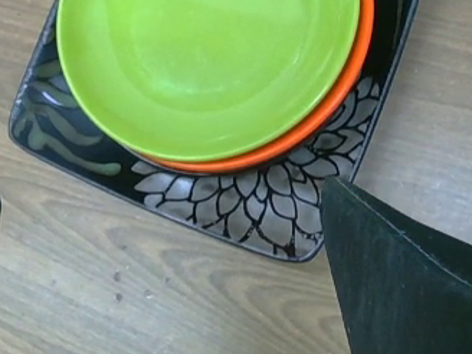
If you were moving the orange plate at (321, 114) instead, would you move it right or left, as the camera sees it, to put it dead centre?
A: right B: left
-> B
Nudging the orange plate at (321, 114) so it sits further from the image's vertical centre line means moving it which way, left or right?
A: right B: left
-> A
